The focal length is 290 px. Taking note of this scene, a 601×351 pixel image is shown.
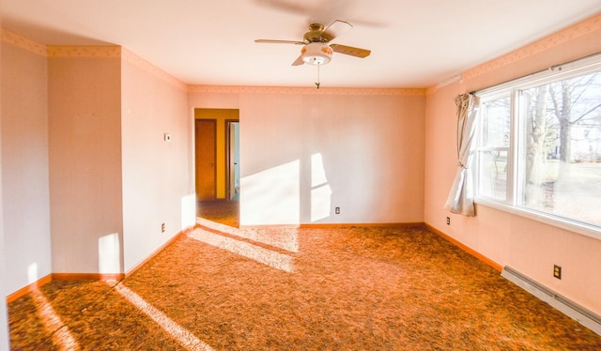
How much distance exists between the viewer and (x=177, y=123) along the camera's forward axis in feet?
14.6

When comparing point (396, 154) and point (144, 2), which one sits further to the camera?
point (396, 154)

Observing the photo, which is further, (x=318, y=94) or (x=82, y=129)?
(x=318, y=94)

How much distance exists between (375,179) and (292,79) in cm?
219

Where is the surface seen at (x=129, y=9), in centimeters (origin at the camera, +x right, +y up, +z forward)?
(-131, 127, 224)

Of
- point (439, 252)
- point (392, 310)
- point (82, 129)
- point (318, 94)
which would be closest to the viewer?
point (392, 310)

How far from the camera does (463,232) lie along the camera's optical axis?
13.1ft

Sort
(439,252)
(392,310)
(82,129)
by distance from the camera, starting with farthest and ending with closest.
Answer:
(439,252)
(82,129)
(392,310)

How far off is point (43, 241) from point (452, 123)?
5.16 metres

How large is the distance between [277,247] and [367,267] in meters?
1.30

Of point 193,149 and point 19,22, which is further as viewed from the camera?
point 193,149

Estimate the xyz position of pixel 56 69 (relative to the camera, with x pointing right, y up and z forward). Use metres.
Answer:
(-2.47, 1.07, 2.97)

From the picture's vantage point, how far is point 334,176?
5.04m

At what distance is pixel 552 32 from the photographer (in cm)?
261

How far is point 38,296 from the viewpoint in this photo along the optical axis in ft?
8.88

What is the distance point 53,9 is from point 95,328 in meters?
2.45

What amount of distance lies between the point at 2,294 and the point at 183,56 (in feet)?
9.32

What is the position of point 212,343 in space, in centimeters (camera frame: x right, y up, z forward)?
(-62, -119, 208)

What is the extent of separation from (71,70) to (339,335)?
355cm

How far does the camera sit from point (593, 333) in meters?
2.20

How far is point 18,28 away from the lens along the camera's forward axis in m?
2.56

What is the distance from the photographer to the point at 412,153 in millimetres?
5078

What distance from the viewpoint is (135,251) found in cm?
331
